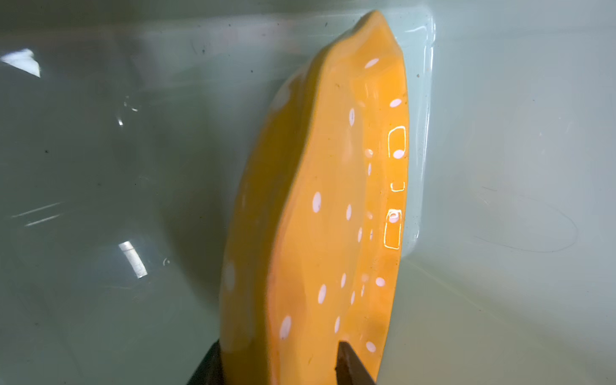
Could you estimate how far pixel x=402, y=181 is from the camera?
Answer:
It's about 184 millimetres away.
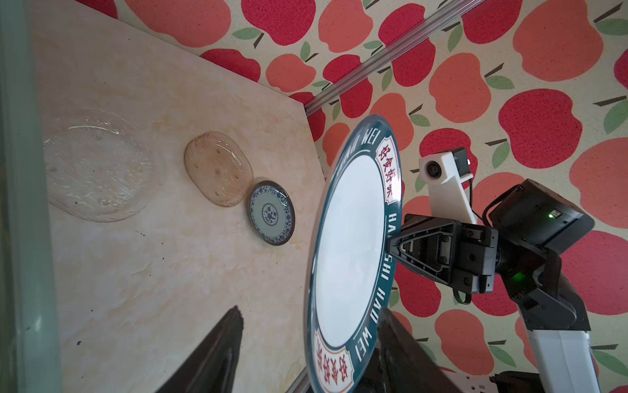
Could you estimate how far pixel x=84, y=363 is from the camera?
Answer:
It's about 249 millimetres away.
